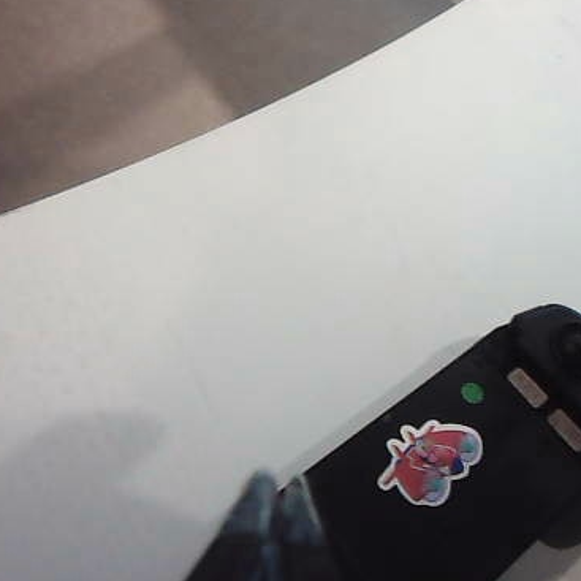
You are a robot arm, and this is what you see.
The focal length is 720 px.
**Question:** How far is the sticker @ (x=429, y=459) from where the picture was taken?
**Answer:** Estimated at 0.310 m.

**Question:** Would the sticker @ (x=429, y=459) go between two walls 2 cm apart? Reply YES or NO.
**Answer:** NO.

